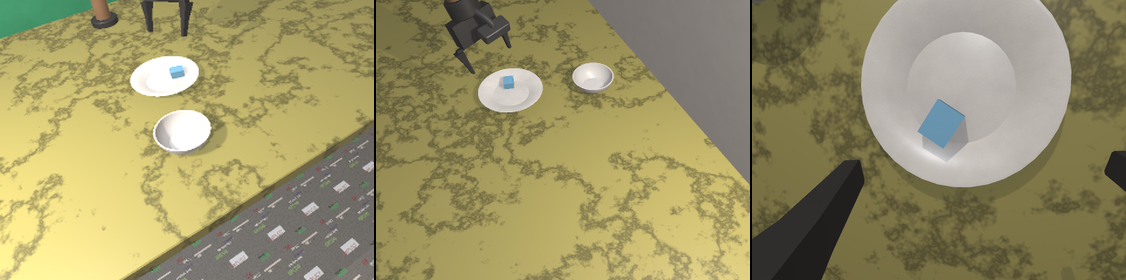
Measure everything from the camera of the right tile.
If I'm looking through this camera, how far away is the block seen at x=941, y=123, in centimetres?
The camera is 16.2 cm from the block seen at x=941, y=123.
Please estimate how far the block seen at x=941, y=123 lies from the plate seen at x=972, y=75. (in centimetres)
approx 5.0 cm
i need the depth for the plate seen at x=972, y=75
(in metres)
Depth: 0.171 m.
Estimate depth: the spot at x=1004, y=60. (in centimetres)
Roughly 16.5 cm from the viewpoint.
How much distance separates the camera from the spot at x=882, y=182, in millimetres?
Around 202 mm.
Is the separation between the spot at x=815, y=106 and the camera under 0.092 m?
No
